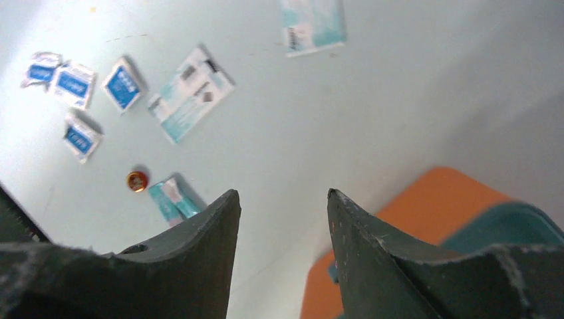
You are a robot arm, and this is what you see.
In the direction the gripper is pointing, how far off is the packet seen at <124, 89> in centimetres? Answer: 19.5
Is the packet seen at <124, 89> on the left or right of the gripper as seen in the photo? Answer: left
